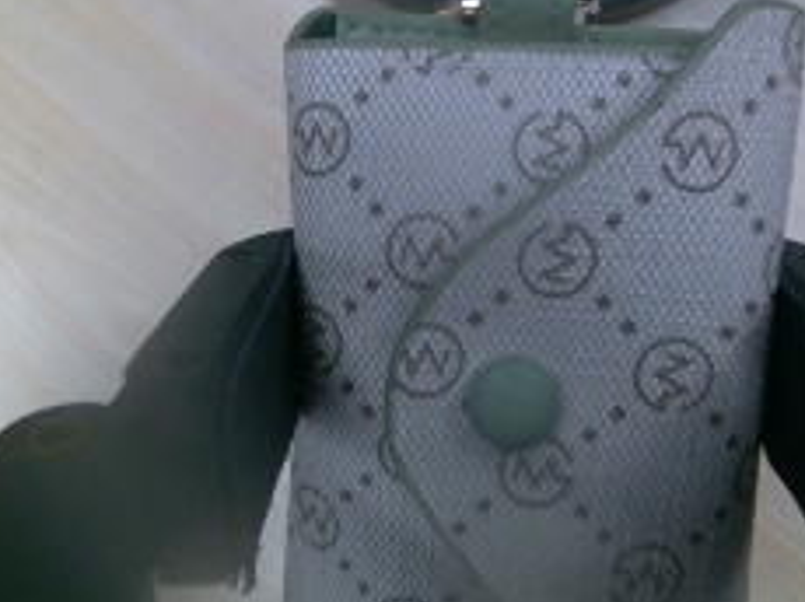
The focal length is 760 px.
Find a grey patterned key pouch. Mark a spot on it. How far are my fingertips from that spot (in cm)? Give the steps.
Where the fingertips would meet: pixel (507, 281), depth ≈ 11.2 cm
Grey patterned key pouch: pixel (544, 159), depth ≈ 7.6 cm
Forward = object depth − fingertip depth = 7.6 − 11.2 = -3.6 cm
Right of the fingertips ≈ 0.1 cm
Down from the fingertips ≈ -1.4 cm
Straight-line distance = √(forward² + right² + down²) = √((-3.6)² + 0.1² + (-1.4)²) = 3.9 cm
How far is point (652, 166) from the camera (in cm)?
7.4
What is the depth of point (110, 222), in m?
0.21
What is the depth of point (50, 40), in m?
0.20
